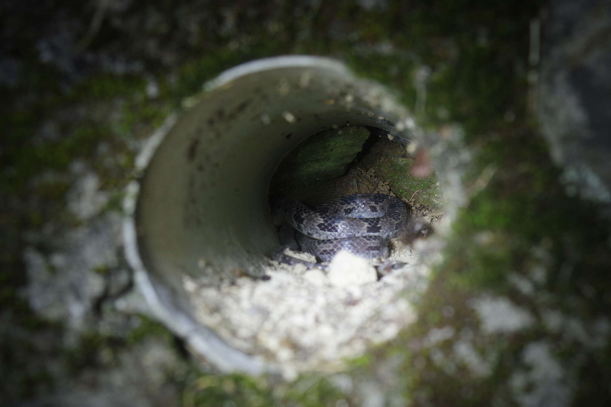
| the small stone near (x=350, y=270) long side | 2 centimetres. |
